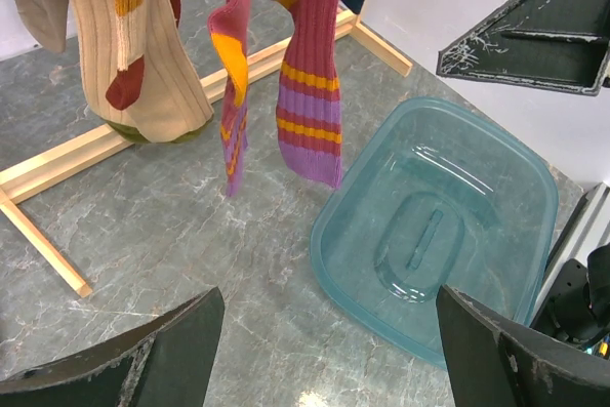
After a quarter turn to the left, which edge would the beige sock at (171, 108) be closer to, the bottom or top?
bottom
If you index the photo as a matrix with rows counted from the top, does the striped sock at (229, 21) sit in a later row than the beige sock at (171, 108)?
no
